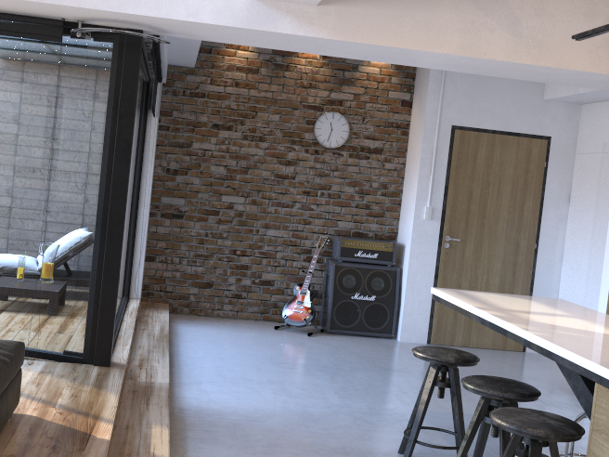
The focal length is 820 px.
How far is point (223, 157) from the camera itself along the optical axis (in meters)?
8.08

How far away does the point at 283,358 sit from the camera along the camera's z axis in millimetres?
6728

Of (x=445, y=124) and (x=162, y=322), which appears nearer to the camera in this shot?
(x=162, y=322)

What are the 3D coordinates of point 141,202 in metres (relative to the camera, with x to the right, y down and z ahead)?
(-1.51, -0.24, 7.54)

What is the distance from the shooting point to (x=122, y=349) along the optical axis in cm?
549

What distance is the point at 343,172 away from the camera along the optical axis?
8.29 meters

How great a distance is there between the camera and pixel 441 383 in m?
4.38

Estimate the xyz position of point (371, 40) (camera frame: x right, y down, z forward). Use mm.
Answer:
(375, -1049, 4594)

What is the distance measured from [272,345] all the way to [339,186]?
1918 millimetres

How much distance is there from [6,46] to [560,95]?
503 centimetres

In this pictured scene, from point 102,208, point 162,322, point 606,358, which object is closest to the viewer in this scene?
point 606,358

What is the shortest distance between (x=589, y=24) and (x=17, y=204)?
3.58 metres

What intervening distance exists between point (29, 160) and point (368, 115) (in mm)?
4075

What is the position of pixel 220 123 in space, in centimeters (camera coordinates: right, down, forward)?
(-83, -104, 805)

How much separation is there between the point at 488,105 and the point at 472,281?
1711mm

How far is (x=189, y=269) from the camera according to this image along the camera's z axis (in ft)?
26.6

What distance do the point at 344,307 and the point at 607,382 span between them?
5.06 metres

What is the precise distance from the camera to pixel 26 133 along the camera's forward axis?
198 inches

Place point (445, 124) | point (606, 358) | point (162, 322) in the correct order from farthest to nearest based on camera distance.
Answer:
1. point (445, 124)
2. point (162, 322)
3. point (606, 358)

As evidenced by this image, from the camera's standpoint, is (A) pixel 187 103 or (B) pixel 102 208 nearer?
(B) pixel 102 208

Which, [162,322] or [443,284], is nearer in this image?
[162,322]

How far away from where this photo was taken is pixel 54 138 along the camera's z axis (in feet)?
16.4

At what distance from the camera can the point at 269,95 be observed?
26.6 feet
